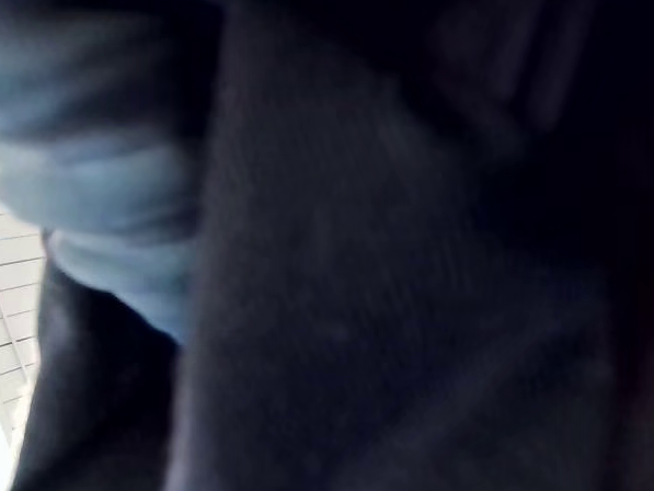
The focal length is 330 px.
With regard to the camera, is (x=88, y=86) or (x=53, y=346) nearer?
(x=88, y=86)

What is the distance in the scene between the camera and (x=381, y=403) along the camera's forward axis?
0.044m

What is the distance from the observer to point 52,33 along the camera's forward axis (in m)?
0.033

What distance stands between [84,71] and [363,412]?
0.052m

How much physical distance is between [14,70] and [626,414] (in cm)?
8.6

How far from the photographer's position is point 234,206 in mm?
43

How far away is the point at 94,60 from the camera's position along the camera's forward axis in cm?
3.5

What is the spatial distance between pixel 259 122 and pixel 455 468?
0.054 m

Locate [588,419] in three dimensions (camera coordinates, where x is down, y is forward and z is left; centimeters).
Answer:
(2.5, 4.7, -3.8)

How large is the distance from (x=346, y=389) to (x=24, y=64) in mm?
52

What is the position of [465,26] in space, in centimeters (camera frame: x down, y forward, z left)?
(-3.0, 4.6, -1.9)

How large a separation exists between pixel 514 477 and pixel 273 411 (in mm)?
35

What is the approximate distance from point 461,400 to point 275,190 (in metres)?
0.037

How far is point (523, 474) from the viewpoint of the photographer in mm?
45

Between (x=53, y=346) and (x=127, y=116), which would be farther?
(x=53, y=346)

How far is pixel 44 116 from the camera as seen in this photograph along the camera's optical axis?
0.036m

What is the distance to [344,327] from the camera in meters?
0.040

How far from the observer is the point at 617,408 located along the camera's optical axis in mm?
45

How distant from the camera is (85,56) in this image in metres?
0.035

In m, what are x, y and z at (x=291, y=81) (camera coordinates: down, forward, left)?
(-0.021, 0.042, 0.004)
